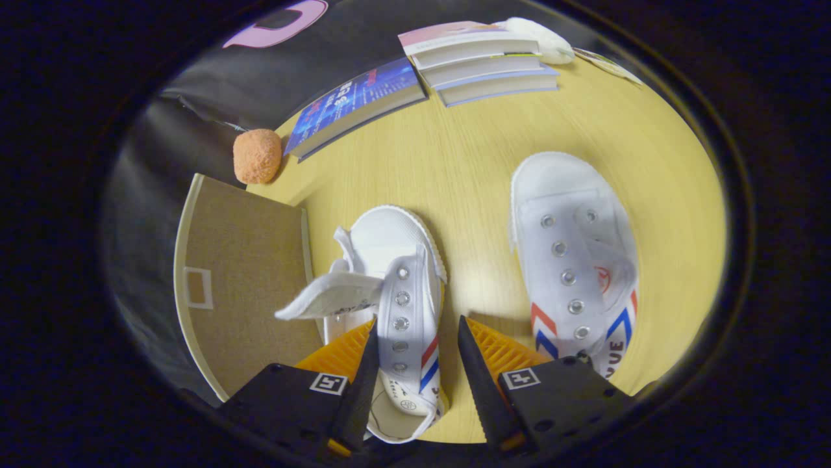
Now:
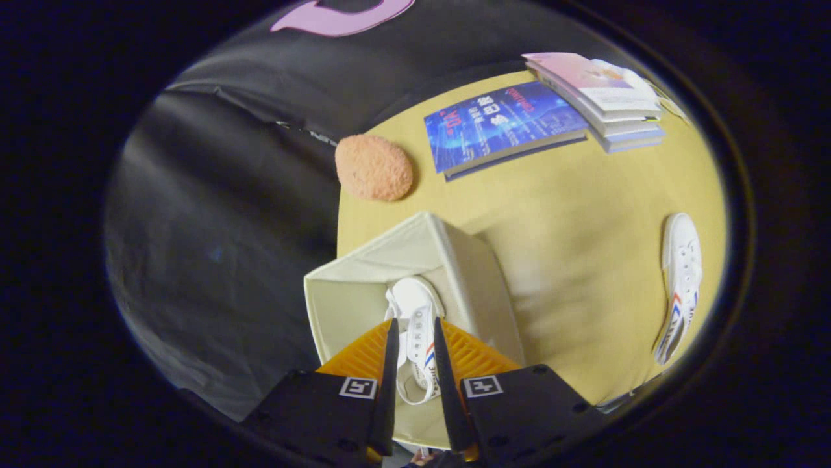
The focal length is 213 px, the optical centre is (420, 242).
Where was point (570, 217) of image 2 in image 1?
[372, 182]
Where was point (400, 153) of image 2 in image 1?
[270, 142]
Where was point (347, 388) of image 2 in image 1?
on the gripper
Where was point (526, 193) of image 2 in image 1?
[341, 164]
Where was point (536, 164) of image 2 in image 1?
[361, 134]
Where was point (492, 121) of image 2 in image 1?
[335, 102]
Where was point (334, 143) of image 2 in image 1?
hidden
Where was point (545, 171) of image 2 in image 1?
[364, 140]
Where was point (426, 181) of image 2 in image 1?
[287, 164]
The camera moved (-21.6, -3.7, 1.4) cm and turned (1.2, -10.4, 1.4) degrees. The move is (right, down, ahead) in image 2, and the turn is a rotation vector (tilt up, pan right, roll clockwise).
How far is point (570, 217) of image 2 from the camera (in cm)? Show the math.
Same point in image 1: (372, 182)
Lens distortion: too large to triangulate
Depth ≈ 23.2 cm
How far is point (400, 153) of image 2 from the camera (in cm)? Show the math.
Same point in image 1: (270, 142)
Lens distortion: too large to triangulate
Depth ≈ 34.7 cm
